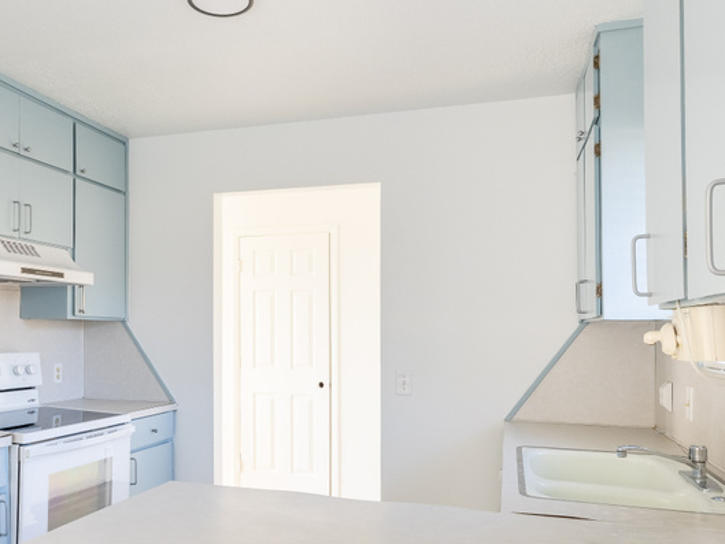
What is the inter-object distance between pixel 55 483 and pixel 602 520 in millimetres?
2094

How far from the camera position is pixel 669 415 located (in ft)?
9.11

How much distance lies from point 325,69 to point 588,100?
104cm

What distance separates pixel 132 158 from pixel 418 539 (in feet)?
10.2

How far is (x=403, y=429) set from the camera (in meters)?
3.24

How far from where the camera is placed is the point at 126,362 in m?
3.62

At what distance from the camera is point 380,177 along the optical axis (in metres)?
3.42

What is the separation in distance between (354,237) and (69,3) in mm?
2691

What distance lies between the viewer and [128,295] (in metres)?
3.65

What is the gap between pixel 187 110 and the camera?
3258mm

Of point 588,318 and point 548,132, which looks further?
point 548,132

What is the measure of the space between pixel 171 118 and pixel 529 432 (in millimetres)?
2316

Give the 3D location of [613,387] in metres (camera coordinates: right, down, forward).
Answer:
(1.11, 0.53, 3.11)

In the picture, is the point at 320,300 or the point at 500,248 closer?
the point at 500,248

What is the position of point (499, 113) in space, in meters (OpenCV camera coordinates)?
(0.63, -0.75, 3.31)

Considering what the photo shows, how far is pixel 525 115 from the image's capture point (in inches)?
130

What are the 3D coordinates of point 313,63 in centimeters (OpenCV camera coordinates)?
(-22, -85, 275)

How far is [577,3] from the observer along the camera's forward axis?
2.39m

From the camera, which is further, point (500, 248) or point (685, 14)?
point (500, 248)

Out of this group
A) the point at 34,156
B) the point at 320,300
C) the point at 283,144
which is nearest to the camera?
the point at 34,156

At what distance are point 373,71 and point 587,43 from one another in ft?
2.69

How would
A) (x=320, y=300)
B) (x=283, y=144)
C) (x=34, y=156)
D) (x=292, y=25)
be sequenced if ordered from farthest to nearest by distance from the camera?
(x=320, y=300), (x=283, y=144), (x=34, y=156), (x=292, y=25)

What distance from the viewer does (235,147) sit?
359 cm
